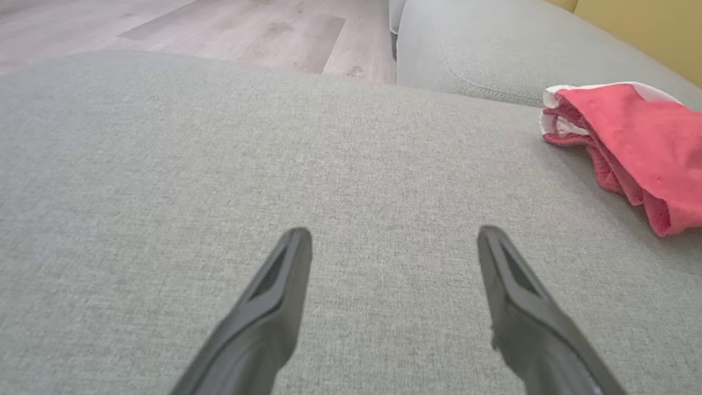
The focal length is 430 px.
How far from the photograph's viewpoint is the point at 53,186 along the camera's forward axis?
23.5cm

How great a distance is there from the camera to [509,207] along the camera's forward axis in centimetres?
25.2

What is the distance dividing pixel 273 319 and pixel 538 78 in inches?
26.12

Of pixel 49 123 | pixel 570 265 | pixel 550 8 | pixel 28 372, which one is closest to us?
pixel 28 372

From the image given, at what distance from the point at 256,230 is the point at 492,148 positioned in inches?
7.52

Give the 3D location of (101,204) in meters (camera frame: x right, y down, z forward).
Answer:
(-0.125, 0.004, 0.224)

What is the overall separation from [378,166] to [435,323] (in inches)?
4.79

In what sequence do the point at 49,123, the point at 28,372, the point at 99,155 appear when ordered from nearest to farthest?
the point at 28,372
the point at 99,155
the point at 49,123

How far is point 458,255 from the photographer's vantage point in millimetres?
215

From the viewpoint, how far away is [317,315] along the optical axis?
181 millimetres

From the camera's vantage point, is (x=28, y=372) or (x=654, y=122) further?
(x=654, y=122)

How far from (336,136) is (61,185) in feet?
0.54

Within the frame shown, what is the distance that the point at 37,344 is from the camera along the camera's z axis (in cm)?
16.2

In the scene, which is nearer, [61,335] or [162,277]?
[61,335]

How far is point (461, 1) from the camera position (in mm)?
1084

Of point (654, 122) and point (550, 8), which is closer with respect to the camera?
point (654, 122)

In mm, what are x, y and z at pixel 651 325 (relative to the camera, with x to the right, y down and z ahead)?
(146, 62, 190)

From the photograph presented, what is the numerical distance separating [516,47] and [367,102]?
0.48 metres

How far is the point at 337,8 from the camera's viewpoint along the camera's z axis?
250.4 cm

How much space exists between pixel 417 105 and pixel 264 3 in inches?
87.48

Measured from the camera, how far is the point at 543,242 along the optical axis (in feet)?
0.75

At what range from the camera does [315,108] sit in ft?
1.14

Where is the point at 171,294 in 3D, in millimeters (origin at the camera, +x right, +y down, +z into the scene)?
(-75, 40, 183)
